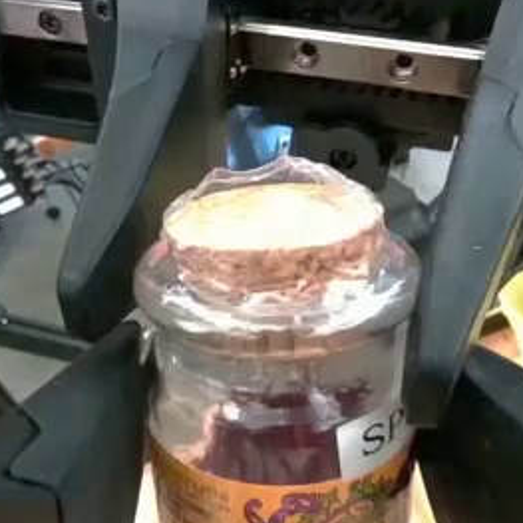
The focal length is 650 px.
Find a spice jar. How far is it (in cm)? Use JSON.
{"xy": [277, 273], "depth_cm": 7.5}
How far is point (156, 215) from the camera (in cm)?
9.5
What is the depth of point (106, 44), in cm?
12.5
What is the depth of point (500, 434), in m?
0.081
